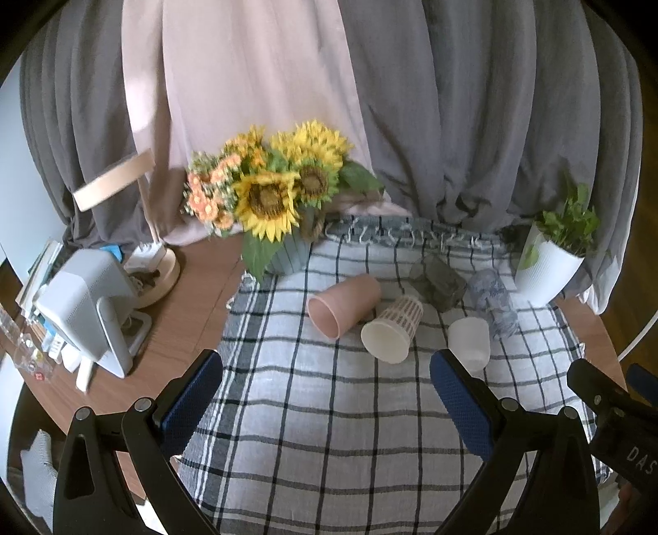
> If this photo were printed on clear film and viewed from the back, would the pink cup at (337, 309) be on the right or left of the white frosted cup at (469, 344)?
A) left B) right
B
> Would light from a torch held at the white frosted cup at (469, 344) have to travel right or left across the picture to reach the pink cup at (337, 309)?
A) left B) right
A
